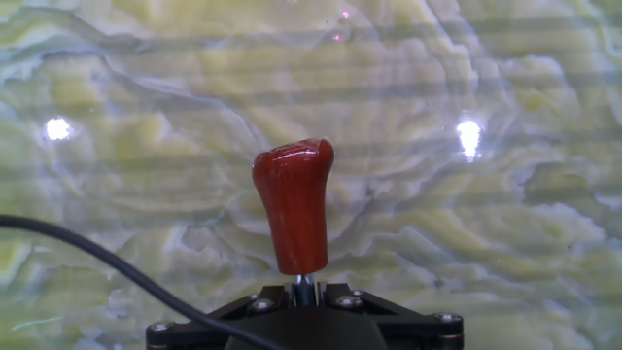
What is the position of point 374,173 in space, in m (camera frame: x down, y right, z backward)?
(0.002, 0.043, -0.308)

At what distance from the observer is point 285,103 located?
30.3 cm

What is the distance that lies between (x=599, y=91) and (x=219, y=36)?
0.879 feet

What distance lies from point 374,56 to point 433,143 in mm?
73

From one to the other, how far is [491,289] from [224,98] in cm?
23.2

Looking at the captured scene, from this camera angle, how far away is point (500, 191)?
0.312 metres

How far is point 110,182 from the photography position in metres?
0.302

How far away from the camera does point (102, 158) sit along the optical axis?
0.988 ft

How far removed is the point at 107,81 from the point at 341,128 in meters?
0.162

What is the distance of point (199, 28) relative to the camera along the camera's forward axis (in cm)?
29.9

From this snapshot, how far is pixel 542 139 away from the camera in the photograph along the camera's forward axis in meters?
0.311

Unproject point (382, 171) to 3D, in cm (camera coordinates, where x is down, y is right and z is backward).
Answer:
(0.0, 4.8, -30.8)

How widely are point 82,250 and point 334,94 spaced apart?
0.664ft

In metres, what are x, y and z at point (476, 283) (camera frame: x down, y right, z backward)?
(0.080, 0.116, -0.315)

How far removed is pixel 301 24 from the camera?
0.988 ft

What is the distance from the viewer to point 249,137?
0.304 m

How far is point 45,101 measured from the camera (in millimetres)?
298

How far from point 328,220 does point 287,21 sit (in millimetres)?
140
